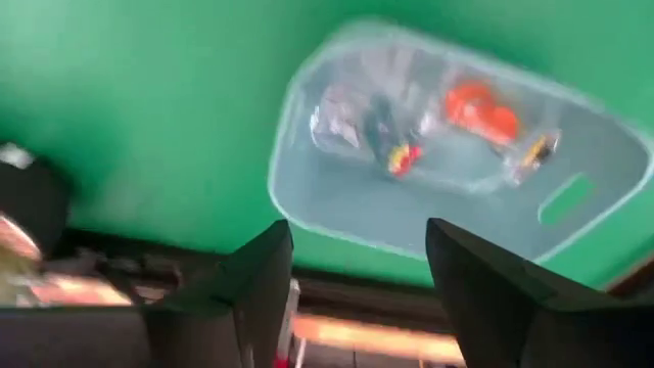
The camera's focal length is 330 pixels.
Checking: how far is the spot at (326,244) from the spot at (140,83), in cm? 18.3 centimetres.
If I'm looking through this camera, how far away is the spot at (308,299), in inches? 13.2 inches.
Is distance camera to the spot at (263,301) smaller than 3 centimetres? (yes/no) No.
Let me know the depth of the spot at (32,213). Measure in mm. 222 millimetres.
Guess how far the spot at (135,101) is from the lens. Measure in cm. 20.9 centimetres.
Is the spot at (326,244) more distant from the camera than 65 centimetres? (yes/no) No.
